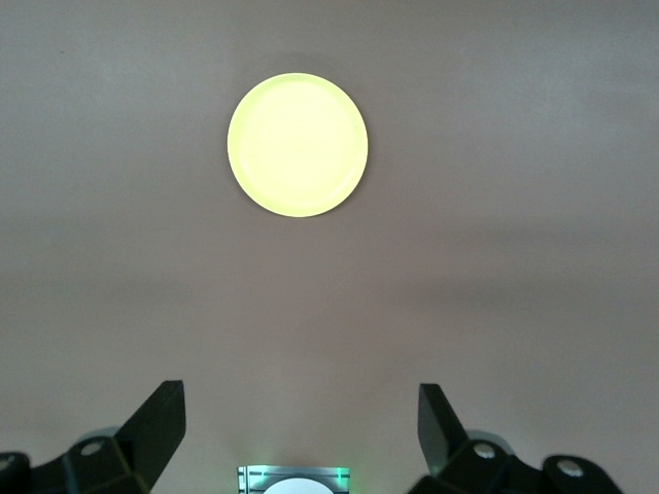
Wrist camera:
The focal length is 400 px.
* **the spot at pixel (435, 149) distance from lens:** 54.7 cm
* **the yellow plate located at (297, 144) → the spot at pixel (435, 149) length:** 18.9 cm
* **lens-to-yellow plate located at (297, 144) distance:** 54.0 cm
